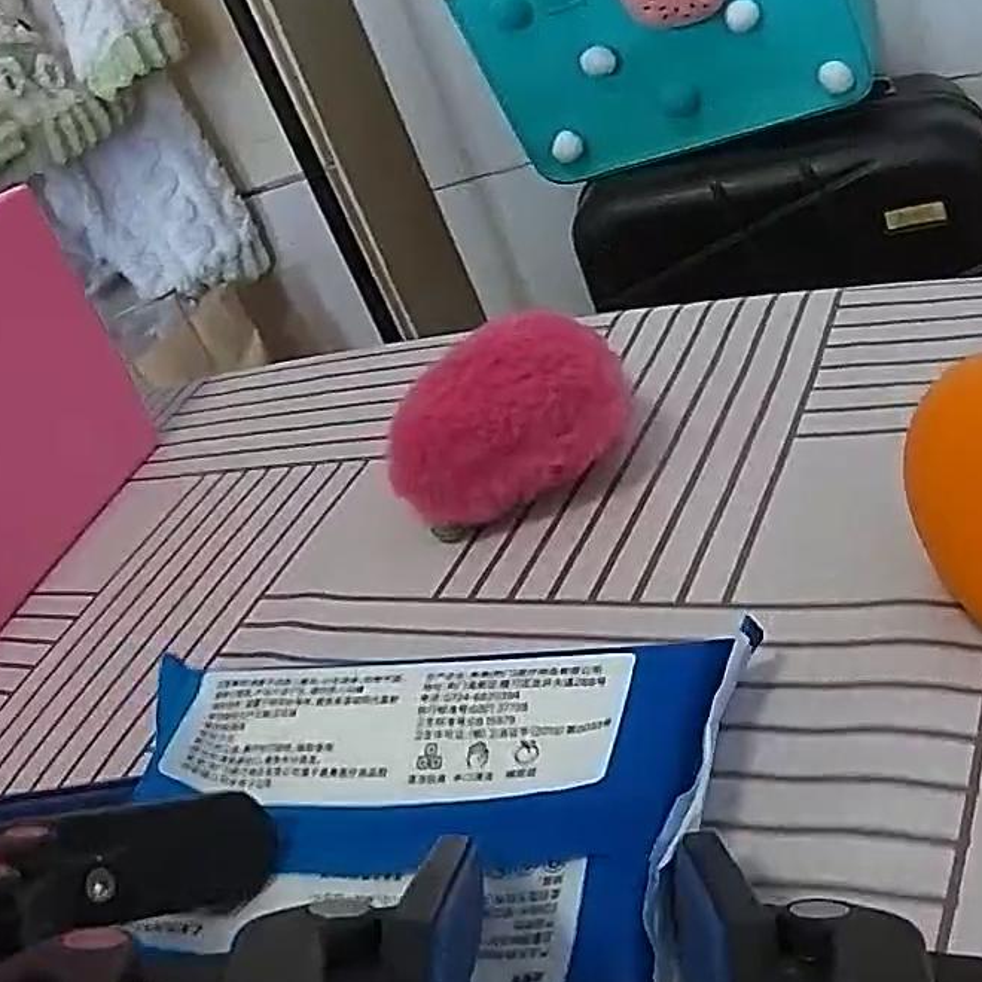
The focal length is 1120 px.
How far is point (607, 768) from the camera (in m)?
0.173
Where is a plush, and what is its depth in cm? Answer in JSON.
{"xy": [530, 395], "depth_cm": 25.1}
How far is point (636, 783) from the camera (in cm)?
17.0
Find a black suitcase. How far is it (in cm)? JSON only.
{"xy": [894, 186], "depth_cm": 77.4}
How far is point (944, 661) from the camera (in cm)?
19.0
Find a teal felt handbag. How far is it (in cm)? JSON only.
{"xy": [679, 20], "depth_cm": 75.2}
